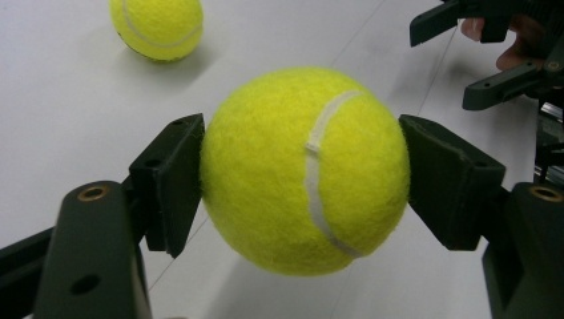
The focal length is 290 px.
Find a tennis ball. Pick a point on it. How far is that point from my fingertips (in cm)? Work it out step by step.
Where the fingertips would meet: pixel (294, 147), depth ≈ 10.8 cm
Tennis ball: pixel (303, 165), depth ≈ 7.7 cm
Forward = object depth - fingertip depth = 7.7 - 10.8 = -3.1 cm
Right of the fingertips ≈ 0.1 cm
Down from the fingertips ≈ 0.6 cm
Straight-line distance = √(forward² + right² + down²) = √((-3.1)² + 0.1² + 0.6²) = 3.2 cm
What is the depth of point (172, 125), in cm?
9.9
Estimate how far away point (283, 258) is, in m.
0.09
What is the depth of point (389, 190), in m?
0.08
